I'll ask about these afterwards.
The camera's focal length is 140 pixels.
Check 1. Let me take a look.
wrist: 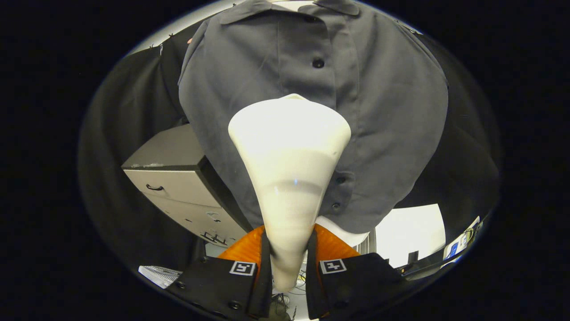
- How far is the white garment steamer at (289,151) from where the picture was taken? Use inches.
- 4.1 inches
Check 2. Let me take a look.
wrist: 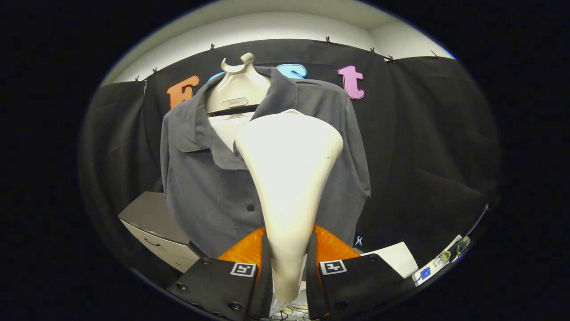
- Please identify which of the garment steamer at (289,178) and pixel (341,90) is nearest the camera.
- the garment steamer at (289,178)
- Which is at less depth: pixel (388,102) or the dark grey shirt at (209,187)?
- the dark grey shirt at (209,187)
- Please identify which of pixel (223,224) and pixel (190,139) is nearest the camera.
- pixel (190,139)
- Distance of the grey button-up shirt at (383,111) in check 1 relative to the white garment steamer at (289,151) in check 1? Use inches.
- 6.9 inches
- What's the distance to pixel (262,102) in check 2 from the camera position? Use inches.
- 8.5 inches
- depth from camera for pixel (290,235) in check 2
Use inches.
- 4.0 inches
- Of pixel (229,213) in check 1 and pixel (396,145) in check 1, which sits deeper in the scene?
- pixel (229,213) in check 1
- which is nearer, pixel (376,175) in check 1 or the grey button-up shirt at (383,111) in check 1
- the grey button-up shirt at (383,111) in check 1
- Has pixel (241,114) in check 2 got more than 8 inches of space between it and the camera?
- yes
